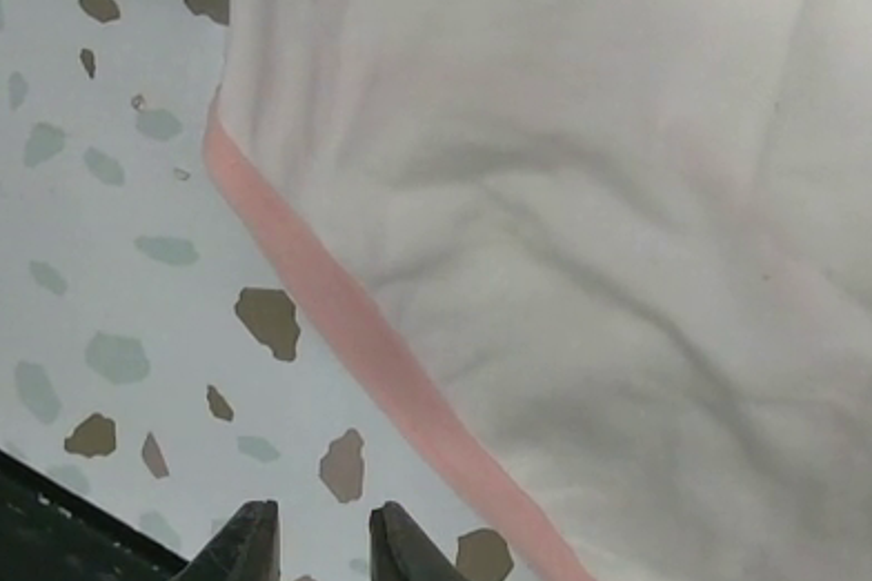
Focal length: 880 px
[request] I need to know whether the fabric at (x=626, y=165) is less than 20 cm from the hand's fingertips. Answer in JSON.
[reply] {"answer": true}
